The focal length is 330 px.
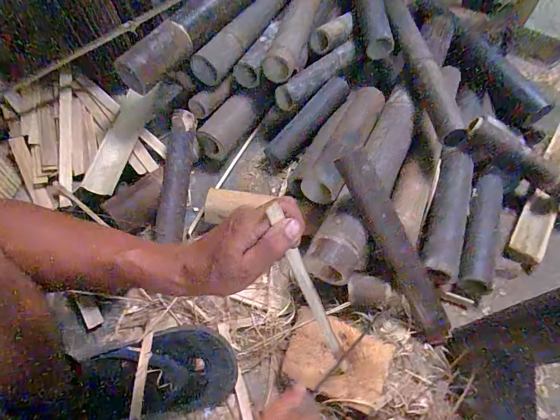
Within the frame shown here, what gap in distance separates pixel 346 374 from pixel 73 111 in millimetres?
736

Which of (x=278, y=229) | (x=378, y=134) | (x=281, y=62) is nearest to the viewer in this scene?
(x=278, y=229)

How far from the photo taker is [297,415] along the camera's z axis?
524mm

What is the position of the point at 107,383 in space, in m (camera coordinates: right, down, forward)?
(-0.257, 0.259, 0.496)

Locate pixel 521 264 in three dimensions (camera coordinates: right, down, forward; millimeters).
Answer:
(489, 111, 677)

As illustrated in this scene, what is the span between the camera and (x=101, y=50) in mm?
648

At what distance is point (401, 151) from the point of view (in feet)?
2.125

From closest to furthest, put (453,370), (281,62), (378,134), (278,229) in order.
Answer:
(278,229) < (453,370) < (378,134) < (281,62)

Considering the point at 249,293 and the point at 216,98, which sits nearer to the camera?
the point at 249,293

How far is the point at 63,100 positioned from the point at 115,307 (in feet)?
1.448

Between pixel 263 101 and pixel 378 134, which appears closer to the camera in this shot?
pixel 378 134

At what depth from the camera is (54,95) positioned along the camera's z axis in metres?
0.685

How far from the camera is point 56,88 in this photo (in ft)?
2.217

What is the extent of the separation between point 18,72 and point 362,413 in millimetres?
865

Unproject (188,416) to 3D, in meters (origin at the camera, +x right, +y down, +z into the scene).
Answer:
(-0.142, 0.321, 0.517)

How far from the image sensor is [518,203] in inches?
29.06

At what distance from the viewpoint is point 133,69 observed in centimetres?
68.0

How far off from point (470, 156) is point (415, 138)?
163 mm

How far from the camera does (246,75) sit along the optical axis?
0.748 metres

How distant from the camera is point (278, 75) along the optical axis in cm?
73.5

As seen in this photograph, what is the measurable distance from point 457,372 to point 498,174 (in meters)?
0.451

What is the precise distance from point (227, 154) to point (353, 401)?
533 mm

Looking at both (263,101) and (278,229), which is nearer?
(278,229)
